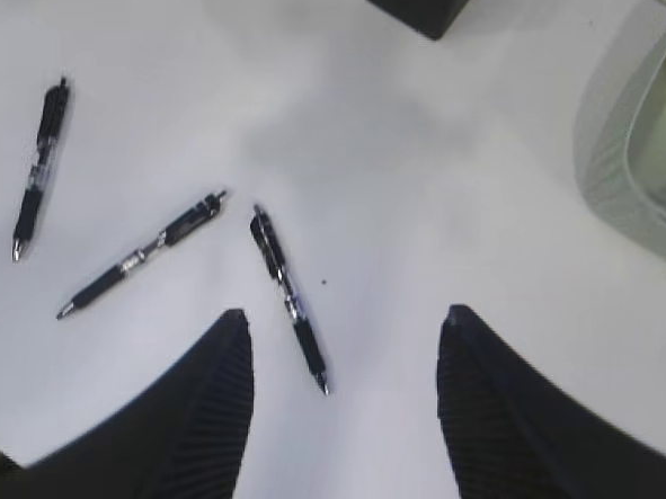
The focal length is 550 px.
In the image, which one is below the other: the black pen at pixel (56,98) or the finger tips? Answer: the finger tips
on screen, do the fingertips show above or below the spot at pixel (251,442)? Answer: above
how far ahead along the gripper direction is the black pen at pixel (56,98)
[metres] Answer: about 0.327m
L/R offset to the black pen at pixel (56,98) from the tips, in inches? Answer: 8.3in to the left
